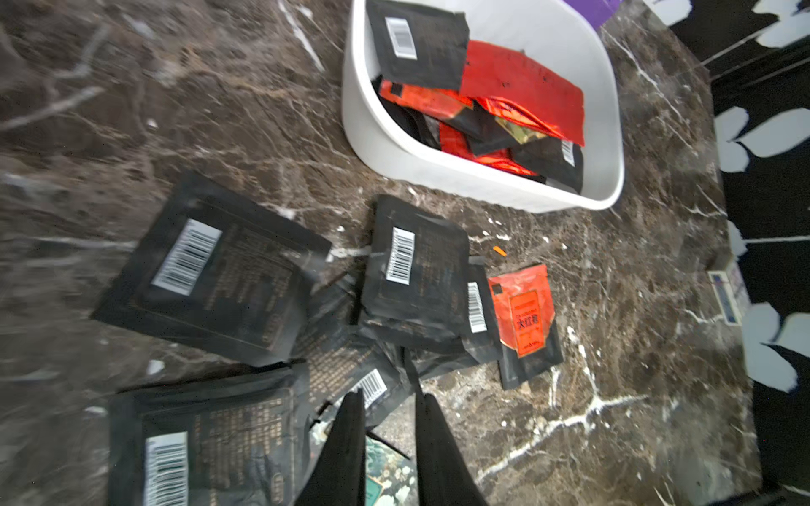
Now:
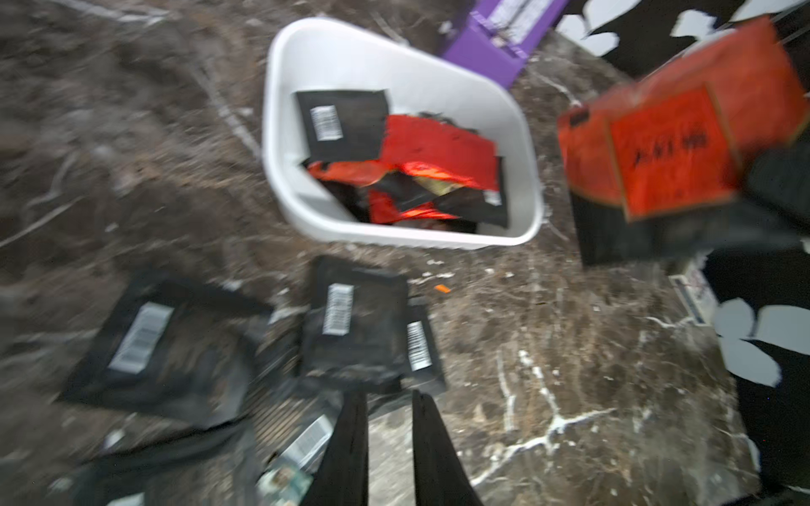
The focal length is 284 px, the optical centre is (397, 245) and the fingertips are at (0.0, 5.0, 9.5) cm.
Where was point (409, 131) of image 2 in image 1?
[495, 62]
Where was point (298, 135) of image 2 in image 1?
[370, 46]
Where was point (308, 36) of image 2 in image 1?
out of view
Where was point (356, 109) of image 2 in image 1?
[433, 28]
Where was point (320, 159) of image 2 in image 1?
[392, 79]
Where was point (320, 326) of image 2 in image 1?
[382, 272]
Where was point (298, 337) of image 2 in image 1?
[356, 280]
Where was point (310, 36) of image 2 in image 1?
out of view
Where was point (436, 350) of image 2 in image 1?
[492, 314]
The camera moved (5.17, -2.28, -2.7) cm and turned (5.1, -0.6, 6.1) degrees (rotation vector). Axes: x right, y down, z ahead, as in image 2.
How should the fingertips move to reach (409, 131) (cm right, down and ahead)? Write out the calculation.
Match in image 1: (495, 62)
Lens distortion: small
Corrected for the turn = (495, 62) rotated by (-5.1, 0.6, -6.1) degrees = (475, 87)
Parallax in x = 475 − 409 = 66 px
Pixels from centre = 475 − 397 = 78 px
Depth = (focal length × move right − pixels from centre × move ahead) ÷ parallax = (284 × 5.17 − 78 × (-2.7)) ÷ 66 = (1468.28 − (-210.6)) ÷ 66 = 1678.88 ÷ 66 = 25.4 cm
Right of the camera ≈ 1.1 cm
Down from the camera ≈ -9.6 cm
From the fingertips = (right, down, depth) − fingertips = (1.1, -9.6, 25.4) − (0.0, 5.0, 9.5) = (1.1, -14.6, 15.9) cm
Would the fingertips close on that exact spot? no
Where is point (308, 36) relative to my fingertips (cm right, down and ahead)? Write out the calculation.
Match in image 1: out of view, so can't triangulate
Estimated depth ≈ 22.1 cm
Right of the camera ≈ -6.9 cm
Down from the camera ≈ -15.2 cm
From the fingertips = (right, down, depth) − fingertips = (-6.9, -15.2, 22.1) − (0.0, 5.0, 9.5) = (-6.9, -20.2, 12.6) cm
Would the fingertips close on that exact spot? no
